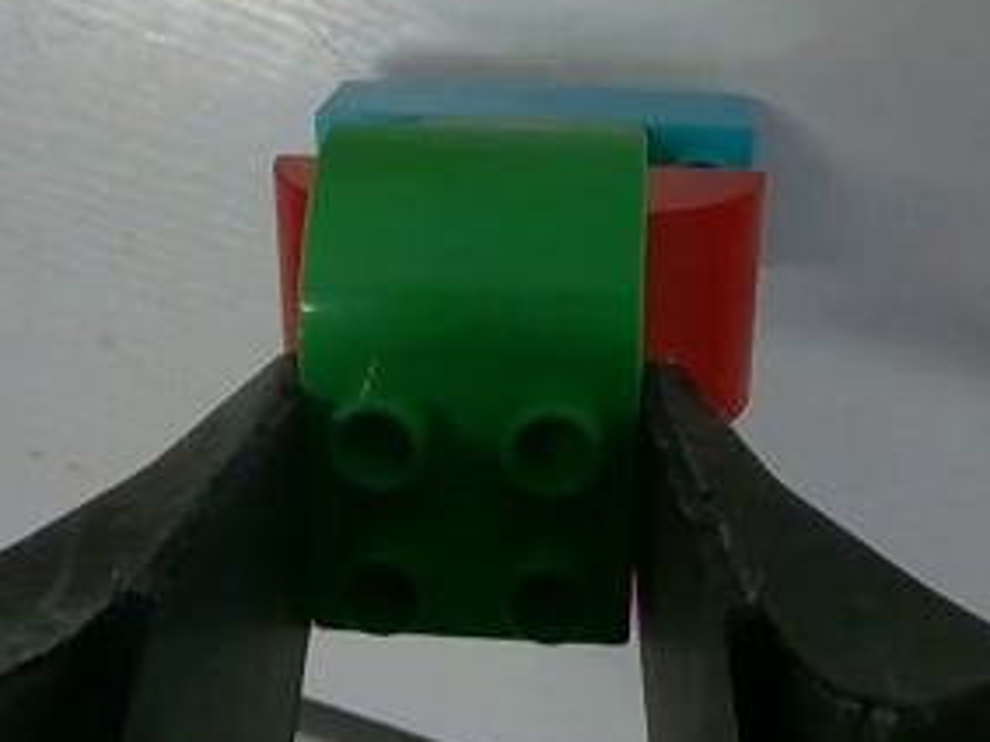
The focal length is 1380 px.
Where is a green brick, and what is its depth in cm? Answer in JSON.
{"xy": [474, 246], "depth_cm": 13.7}
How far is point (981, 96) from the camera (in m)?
0.210
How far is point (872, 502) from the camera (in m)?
0.234
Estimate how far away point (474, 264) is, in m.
0.136
